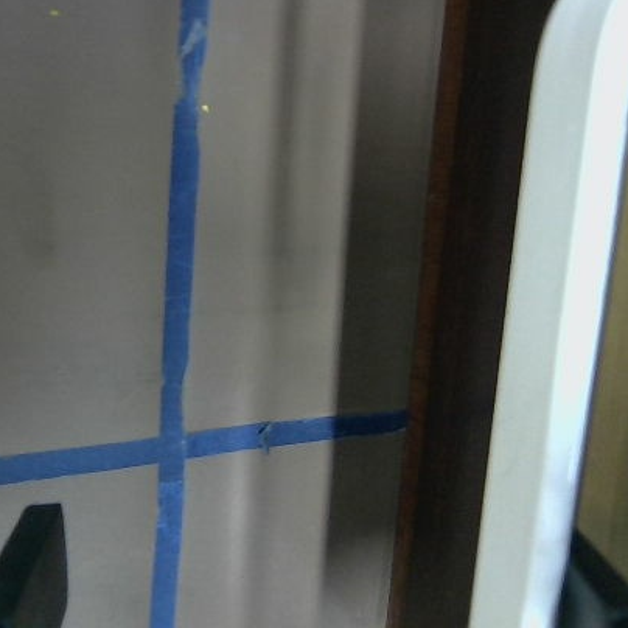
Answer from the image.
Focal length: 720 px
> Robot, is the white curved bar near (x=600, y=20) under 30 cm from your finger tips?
Yes.
